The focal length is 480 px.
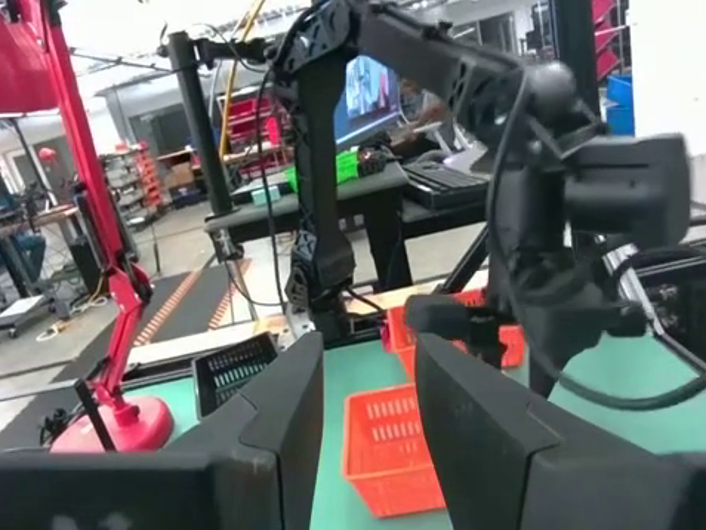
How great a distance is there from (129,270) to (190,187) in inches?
185.30

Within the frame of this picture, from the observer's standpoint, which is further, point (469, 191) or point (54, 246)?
point (54, 246)

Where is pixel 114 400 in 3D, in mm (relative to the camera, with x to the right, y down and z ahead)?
(-280, 159, 543)

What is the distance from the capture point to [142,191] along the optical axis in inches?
175.96

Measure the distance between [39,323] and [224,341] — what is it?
11.795 ft

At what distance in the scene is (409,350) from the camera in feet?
1.73

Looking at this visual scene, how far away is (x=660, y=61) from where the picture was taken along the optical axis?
3.22m

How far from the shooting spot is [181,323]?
2.84 metres

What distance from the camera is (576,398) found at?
0.46 metres

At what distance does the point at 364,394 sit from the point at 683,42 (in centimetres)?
376.8

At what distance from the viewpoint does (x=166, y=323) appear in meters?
2.90

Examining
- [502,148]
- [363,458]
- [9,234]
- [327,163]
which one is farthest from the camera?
[9,234]

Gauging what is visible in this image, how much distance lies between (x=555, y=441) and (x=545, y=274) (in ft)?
0.98

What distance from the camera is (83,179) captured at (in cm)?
37.8

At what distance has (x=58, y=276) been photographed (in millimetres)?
3727

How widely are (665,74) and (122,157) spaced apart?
4.31 m

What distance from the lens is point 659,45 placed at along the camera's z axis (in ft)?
10.43

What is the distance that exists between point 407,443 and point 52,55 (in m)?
0.43

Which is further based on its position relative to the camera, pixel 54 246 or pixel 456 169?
pixel 54 246

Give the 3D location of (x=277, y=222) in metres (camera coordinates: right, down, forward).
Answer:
(-0.162, -0.089, 1.015)

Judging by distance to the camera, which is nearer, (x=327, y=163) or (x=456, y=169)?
(x=327, y=163)

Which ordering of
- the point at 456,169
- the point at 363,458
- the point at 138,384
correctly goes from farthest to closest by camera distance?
the point at 456,169 > the point at 138,384 > the point at 363,458

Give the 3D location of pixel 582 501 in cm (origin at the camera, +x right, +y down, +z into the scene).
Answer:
(2.3, 2.4, 4.9)
